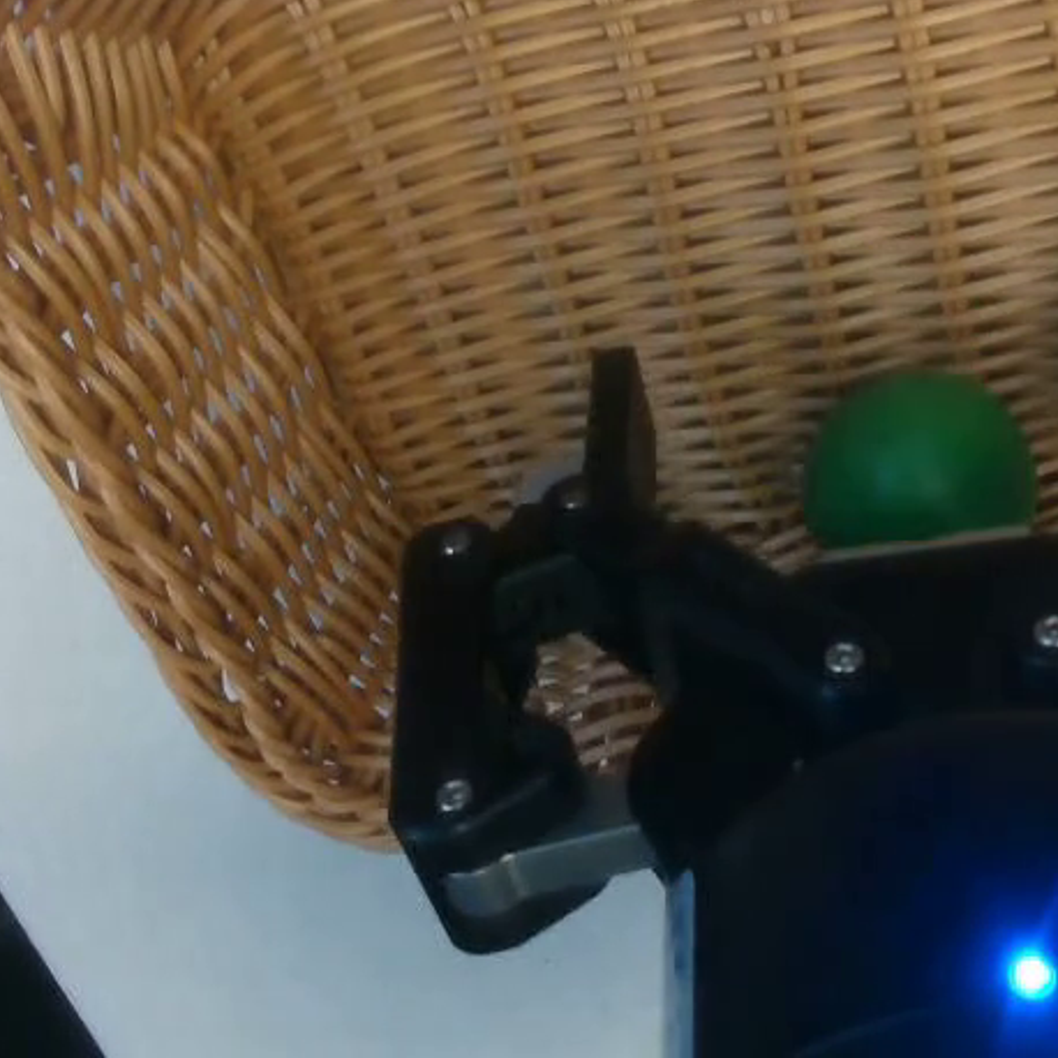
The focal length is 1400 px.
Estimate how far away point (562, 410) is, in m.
0.294
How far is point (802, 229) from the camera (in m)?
0.268
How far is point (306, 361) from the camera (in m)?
0.289
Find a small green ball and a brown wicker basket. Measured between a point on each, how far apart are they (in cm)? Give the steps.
Small green ball: pixel (920, 458), depth ≈ 26.0 cm
Brown wicker basket: pixel (324, 213), depth ≈ 27.7 cm
Difference across the image ≈ 12.5 cm
Depth difference = 27.7 - 26.0 = 1.7 cm
Distance = √(difference across the image² + depth difference²) = √(12.5² + 1.7²) = 12.6 cm
